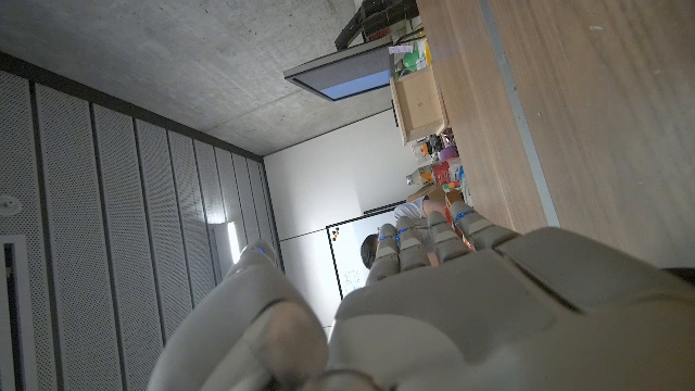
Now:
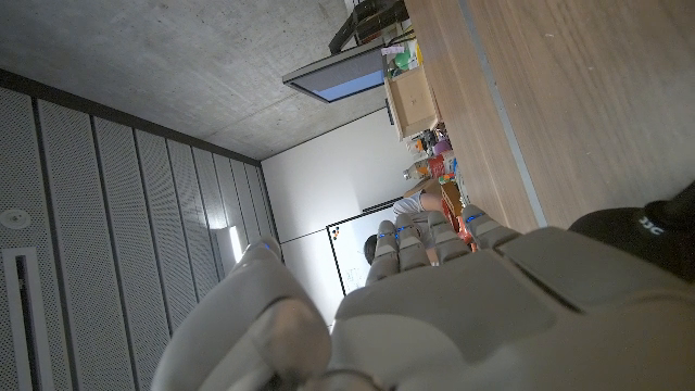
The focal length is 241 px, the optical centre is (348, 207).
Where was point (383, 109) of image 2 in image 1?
[389, 110]
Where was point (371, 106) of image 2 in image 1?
[377, 107]
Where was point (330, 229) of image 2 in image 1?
[330, 230]
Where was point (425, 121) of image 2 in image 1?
[431, 125]
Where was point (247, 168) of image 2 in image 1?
[249, 164]
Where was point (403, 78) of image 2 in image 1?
[410, 79]
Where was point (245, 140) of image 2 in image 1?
[248, 135]
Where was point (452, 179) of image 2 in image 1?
[457, 188]
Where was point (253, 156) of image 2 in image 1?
[256, 152]
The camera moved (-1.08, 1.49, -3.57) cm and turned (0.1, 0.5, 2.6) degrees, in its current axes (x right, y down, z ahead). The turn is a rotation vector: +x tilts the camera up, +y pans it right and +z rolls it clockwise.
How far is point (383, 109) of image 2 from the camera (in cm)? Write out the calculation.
In image 1: (389, 110)
Lens distortion: small, but non-square pixels can throw off triangulation
Depth ≈ 240.7 cm
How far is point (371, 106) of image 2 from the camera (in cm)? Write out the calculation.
In image 1: (377, 107)
Lens distortion: small, but non-square pixels can throw off triangulation
Depth ≈ 230.9 cm
